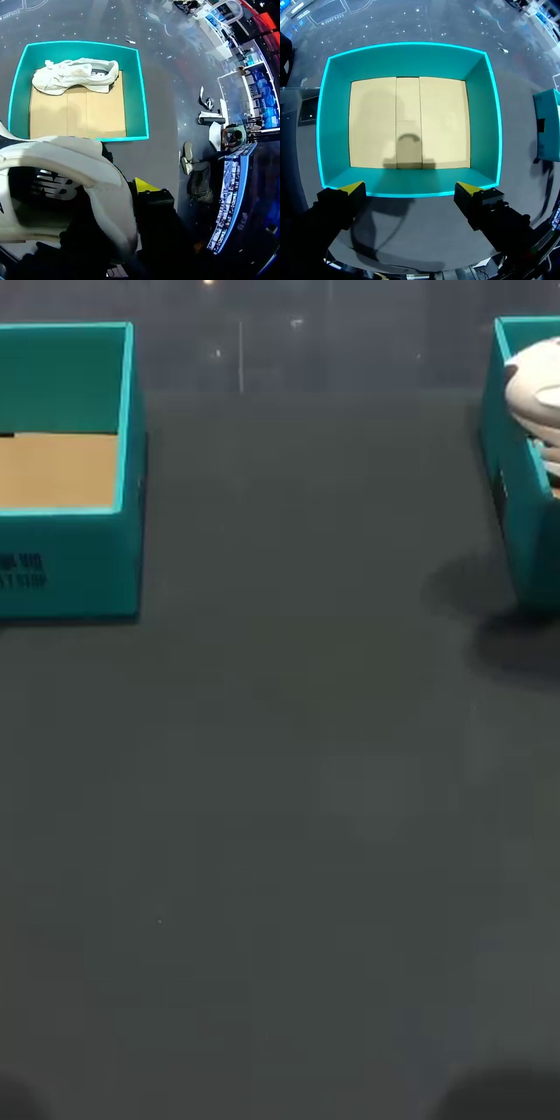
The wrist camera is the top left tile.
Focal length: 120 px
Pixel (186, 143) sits sixty-eight inches from the camera.
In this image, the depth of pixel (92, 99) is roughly fifteen inches.
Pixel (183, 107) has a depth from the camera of seventy-one inches.
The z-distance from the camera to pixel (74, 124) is fourteen inches.
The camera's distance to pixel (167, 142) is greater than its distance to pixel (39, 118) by ten inches.
